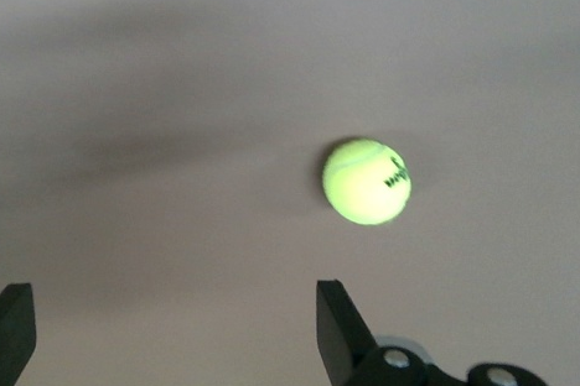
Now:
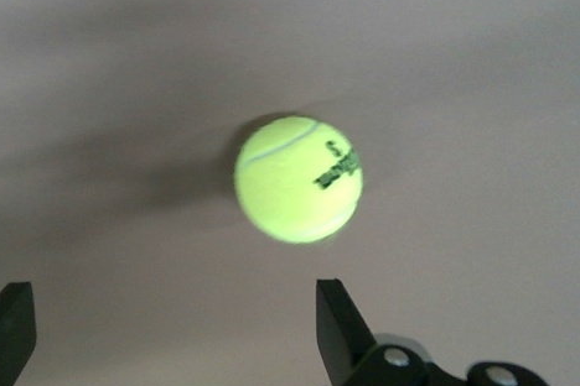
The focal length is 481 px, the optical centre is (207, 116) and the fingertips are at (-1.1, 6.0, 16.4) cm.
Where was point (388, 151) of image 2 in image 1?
[431, 157]
